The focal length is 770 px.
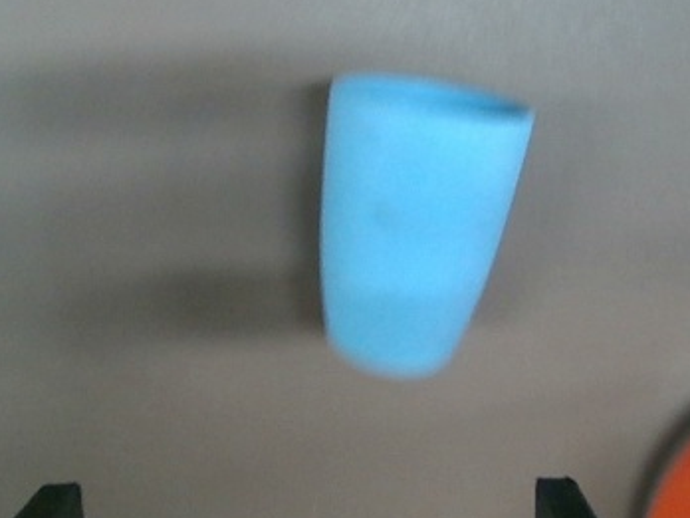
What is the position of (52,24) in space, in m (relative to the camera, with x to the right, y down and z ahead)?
(-0.123, -0.099, 0.320)

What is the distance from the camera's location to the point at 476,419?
36.8 cm

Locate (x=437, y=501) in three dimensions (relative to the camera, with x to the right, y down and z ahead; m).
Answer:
(0.045, 0.117, 0.380)

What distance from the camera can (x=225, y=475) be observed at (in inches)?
14.84

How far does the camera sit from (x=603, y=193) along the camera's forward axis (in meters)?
0.337

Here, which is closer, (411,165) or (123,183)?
(411,165)

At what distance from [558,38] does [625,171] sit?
0.217 ft

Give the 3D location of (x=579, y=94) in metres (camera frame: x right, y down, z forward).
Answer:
(0.102, -0.071, 0.325)

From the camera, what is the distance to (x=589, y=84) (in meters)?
0.324

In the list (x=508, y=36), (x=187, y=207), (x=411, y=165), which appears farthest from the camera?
(x=187, y=207)

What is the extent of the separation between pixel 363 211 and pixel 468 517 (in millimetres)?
185

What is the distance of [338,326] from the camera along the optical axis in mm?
307

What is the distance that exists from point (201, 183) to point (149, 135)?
0.099 ft

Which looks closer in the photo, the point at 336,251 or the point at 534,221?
the point at 336,251

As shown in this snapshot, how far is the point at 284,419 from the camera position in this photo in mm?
369

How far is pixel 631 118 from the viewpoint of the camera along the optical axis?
0.328 meters

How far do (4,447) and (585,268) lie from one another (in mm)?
286

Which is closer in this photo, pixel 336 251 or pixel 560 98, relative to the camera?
pixel 336 251

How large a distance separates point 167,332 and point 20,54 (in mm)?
137

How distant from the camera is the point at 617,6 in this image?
0.315 m

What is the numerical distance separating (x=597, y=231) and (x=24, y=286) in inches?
10.24

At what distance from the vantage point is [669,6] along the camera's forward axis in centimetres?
31.4

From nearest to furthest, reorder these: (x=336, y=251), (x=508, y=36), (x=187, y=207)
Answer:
(x=336, y=251)
(x=508, y=36)
(x=187, y=207)
